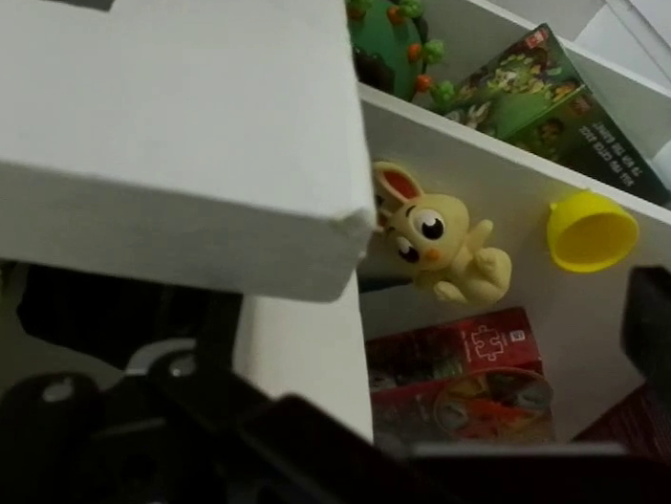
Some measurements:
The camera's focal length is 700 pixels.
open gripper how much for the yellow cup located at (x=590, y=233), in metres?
About 0.065 m
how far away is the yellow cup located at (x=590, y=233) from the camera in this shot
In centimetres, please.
About 49.3 cm
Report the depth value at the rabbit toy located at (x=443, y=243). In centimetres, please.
About 46.6 cm
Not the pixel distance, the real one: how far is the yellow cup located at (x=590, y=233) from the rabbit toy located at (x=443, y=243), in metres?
About 0.111 m
